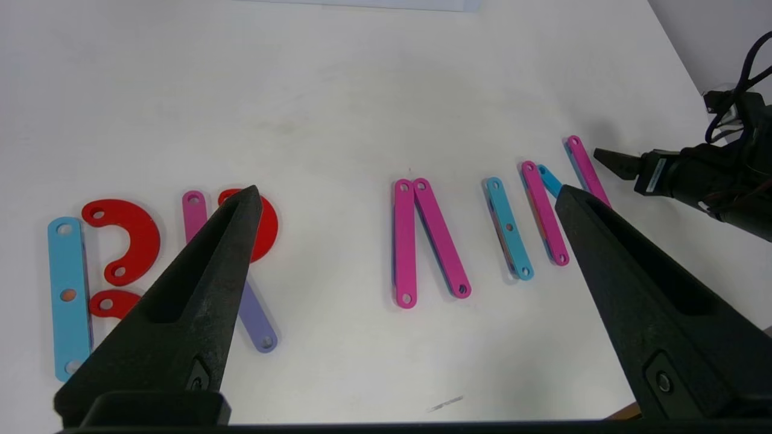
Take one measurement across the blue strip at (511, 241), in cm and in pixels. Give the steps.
Real span: about 11.6 cm
Endpoints: (489, 178), (525, 280)
Span in pixels = sqrt((525 - 489)^2 + (280 - 178)^2) = 108 px
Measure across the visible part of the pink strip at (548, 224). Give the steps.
Real span: about 12.8 cm
Endpoints: (525, 162), (563, 265)
Span in pixels = sqrt((563 - 525)^2 + (265 - 162)^2) = 110 px
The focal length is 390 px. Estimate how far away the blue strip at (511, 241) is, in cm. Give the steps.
Depth = focal length * real span / span in pixels = 390 * 11.6 / 108 = 41.9 cm
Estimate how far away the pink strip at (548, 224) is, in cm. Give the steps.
Depth = focal length * real span / span in pixels = 390 * 12.8 / 110 = 45.4 cm
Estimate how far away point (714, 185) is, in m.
0.41
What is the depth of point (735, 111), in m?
0.41
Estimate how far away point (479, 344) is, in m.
0.38
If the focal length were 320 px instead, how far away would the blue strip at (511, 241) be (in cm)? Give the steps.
Depth = focal length * real span / span in pixels = 320 * 11.6 / 108 = 34.4 cm
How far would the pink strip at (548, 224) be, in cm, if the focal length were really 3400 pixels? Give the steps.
Depth = focal length * real span / span in pixels = 3400 * 12.8 / 110 = 395.6 cm
